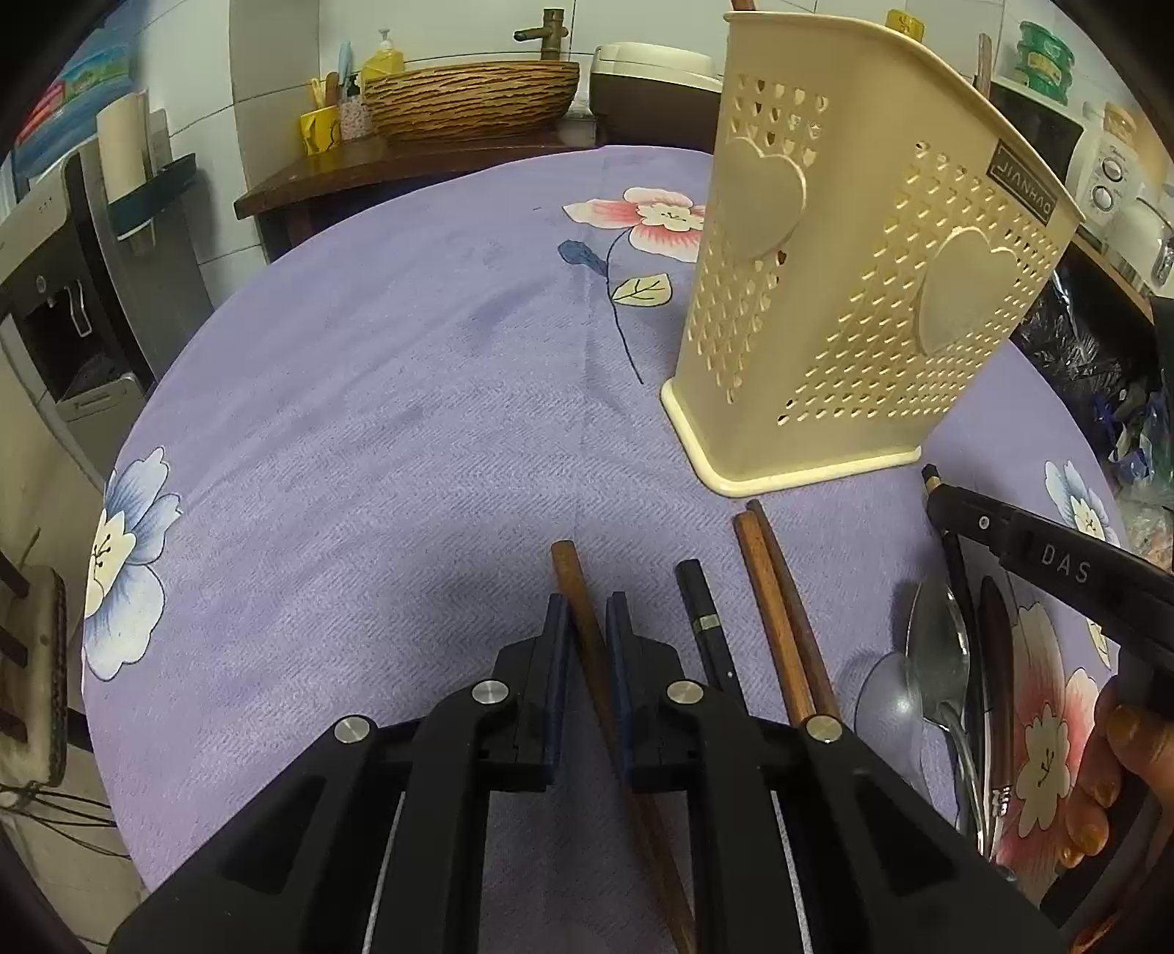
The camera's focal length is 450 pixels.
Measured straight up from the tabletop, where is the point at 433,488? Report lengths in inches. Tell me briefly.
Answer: The point at 433,488 is 0.0 inches above the tabletop.
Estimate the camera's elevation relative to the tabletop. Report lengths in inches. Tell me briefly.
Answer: The lens's height over the tabletop is 5.0 inches.
